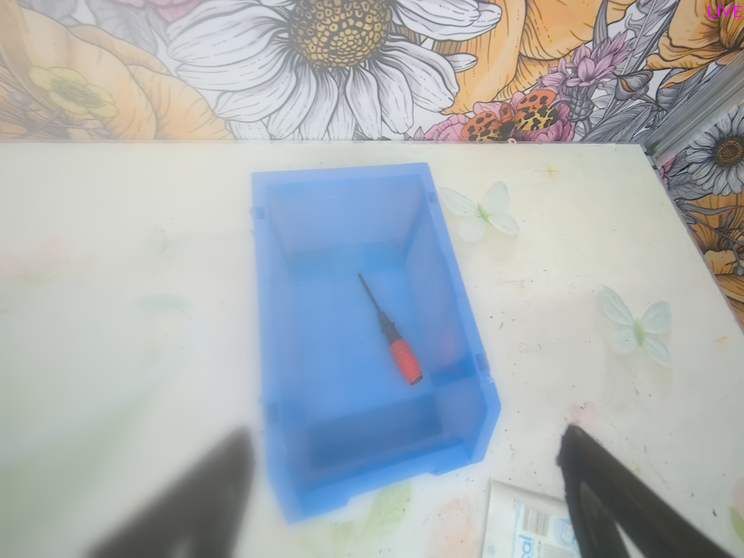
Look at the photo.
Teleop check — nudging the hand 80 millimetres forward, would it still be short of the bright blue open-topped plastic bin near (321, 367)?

Yes

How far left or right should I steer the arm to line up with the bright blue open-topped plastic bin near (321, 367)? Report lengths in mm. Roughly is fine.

Left: 87 millimetres

